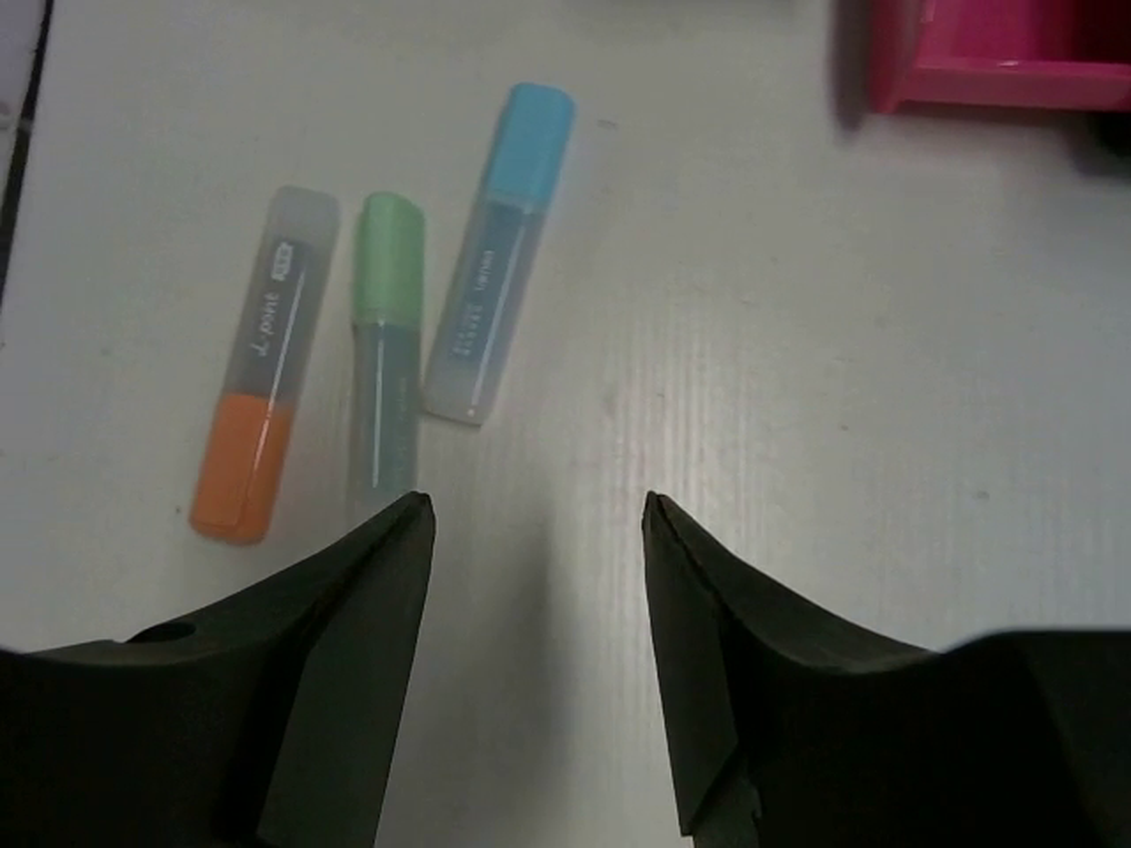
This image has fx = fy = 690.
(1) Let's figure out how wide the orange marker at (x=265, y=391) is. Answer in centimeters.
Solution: about 2.3cm
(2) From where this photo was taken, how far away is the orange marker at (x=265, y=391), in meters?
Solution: about 0.220m
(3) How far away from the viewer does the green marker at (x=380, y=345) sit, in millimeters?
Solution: about 221mm
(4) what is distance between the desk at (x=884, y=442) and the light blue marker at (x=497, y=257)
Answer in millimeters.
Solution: about 149mm
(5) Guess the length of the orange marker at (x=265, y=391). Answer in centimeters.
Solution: about 12.1cm
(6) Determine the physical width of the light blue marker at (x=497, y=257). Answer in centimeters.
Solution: about 2.5cm
